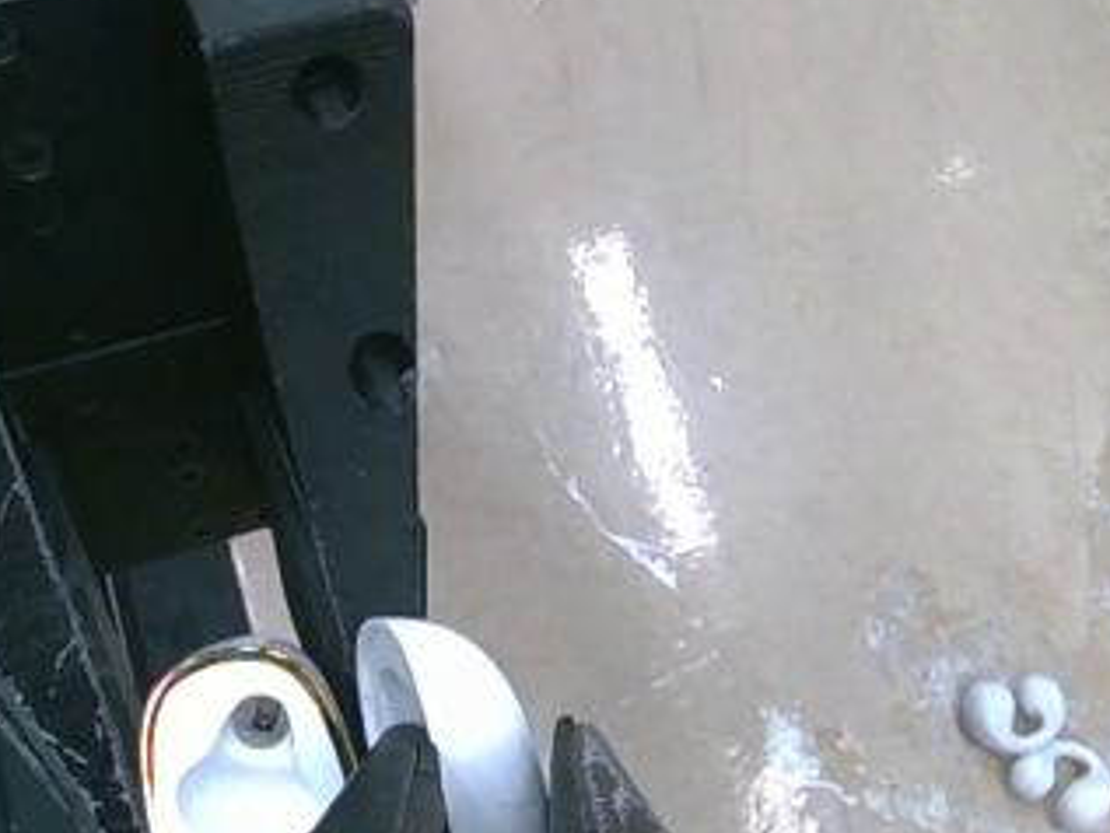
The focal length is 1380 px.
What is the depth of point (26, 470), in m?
0.16
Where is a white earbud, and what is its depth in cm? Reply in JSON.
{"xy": [992, 708], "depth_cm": 38.1}
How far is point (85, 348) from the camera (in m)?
0.17
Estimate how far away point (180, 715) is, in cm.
15.5
